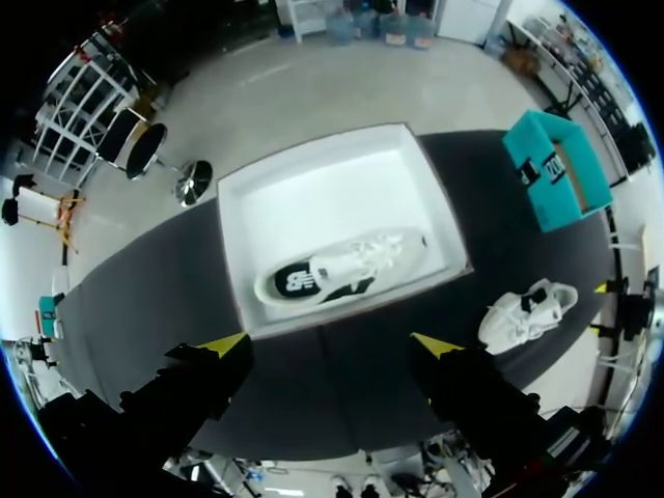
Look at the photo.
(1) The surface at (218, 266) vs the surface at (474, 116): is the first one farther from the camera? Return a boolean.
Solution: False
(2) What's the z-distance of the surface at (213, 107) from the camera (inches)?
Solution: 58.3 in.
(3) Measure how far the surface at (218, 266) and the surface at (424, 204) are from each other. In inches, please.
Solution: 17.9 in.
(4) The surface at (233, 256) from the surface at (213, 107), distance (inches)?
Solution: 79.2 in.
